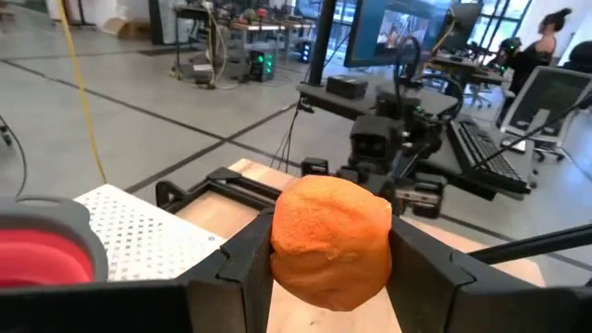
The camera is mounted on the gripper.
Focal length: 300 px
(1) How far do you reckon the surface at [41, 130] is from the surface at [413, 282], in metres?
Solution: 3.38 meters
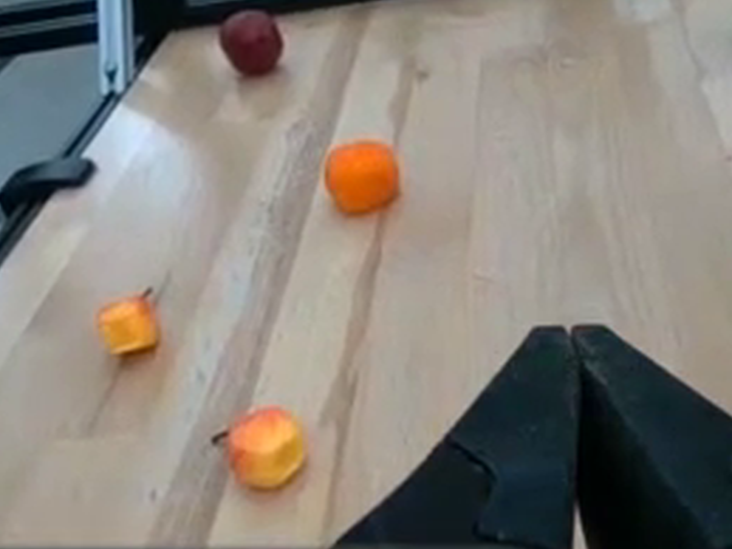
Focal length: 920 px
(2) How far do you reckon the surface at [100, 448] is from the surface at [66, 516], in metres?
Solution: 0.03 meters
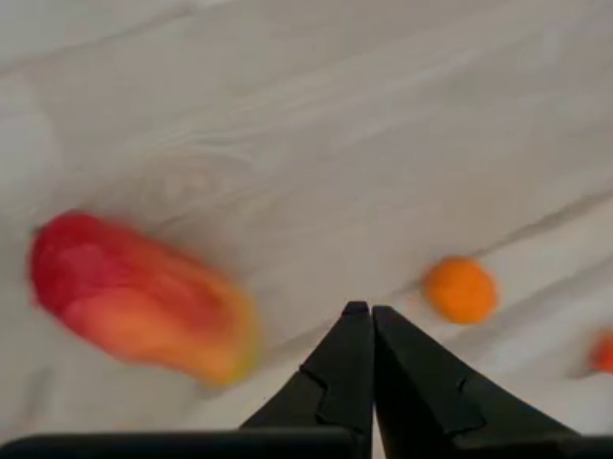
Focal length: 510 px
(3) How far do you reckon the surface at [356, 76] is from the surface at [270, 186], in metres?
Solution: 0.08 meters
